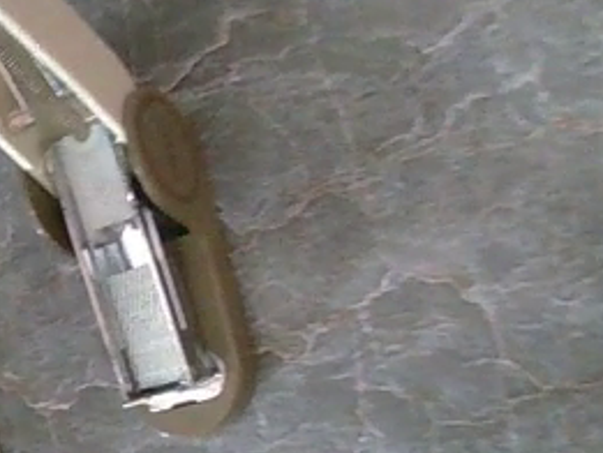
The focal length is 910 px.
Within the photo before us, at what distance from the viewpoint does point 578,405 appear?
0.157 meters

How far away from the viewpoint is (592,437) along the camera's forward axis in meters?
0.156

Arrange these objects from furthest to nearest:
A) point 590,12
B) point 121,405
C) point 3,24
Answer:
1. point 121,405
2. point 590,12
3. point 3,24

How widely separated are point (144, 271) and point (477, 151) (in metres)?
0.063

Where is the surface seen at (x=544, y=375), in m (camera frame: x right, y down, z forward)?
(0.041, 0.026, 0.159)

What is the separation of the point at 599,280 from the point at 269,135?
0.212 feet

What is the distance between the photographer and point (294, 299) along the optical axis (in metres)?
0.175

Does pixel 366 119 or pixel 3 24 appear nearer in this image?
pixel 3 24

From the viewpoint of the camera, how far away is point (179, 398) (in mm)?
168

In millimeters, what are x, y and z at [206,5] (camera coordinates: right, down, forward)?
(-19, -43, 183)

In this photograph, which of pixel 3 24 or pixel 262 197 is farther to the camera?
pixel 262 197

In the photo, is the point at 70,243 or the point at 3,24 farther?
the point at 70,243

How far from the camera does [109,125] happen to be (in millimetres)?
159

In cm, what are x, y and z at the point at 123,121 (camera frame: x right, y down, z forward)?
(-3.2, -1.8, 15.9)

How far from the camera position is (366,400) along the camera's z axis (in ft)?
0.556

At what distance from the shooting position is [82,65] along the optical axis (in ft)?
0.495

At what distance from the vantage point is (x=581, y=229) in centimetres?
15.8

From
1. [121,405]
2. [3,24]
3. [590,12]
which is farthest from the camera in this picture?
[121,405]

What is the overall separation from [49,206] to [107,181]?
0.013 m

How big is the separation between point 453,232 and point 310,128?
0.109ft

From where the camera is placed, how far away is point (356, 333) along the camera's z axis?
0.171m

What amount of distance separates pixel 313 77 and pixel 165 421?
2.91 inches

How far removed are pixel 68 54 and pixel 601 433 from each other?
0.356 feet
